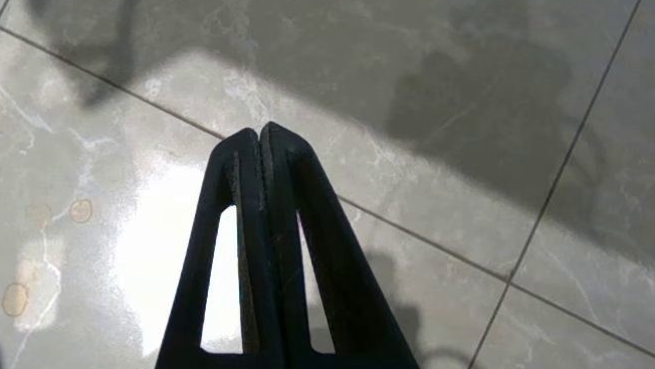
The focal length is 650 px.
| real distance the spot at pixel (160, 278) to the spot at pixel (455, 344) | 0.291m |
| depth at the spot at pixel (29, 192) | 0.626m |
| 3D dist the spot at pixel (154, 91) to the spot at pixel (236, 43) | 0.100m |
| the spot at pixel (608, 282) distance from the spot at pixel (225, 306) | 0.367m |
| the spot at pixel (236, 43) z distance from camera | 0.668m |
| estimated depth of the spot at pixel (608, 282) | 0.675m |
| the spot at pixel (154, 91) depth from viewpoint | 0.653m |
